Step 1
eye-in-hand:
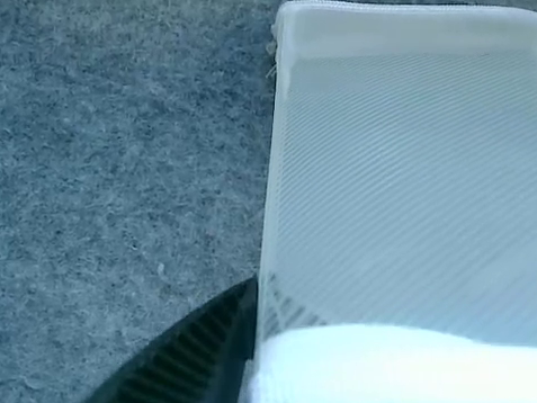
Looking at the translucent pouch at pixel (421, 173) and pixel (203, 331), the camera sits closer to pixel (203, 331).
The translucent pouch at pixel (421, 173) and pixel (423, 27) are 70 mm apart.
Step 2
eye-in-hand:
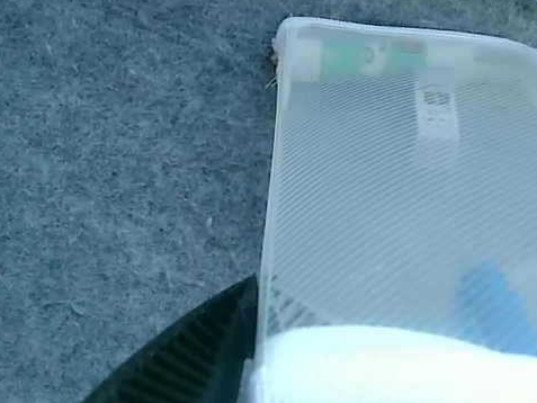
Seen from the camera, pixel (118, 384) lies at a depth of 93 mm.
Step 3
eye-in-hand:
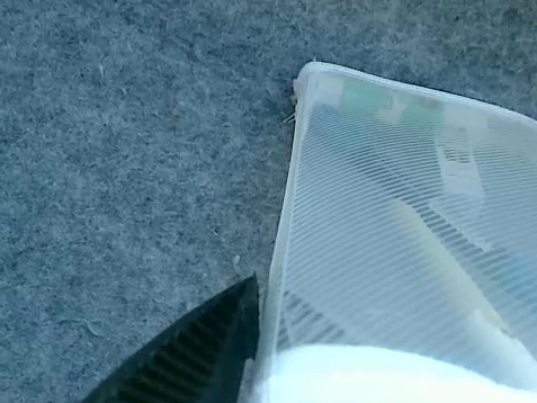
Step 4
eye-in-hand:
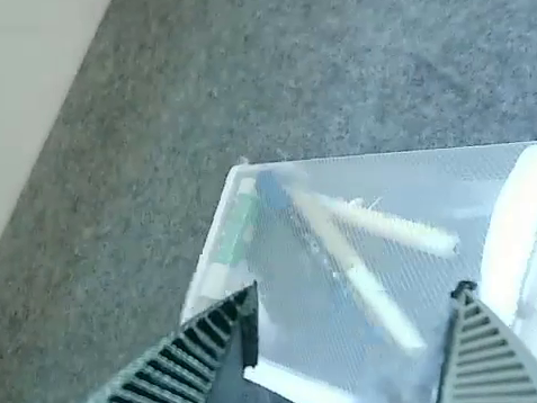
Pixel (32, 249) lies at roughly 418 mm from the camera.
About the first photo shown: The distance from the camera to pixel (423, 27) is 238 mm.
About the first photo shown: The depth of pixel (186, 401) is 91 mm.
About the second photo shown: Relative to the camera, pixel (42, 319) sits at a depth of 249 mm.
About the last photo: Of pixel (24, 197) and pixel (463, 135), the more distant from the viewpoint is pixel (24, 197).
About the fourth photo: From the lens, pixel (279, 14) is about 369 mm away.
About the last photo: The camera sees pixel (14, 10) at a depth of 414 mm.
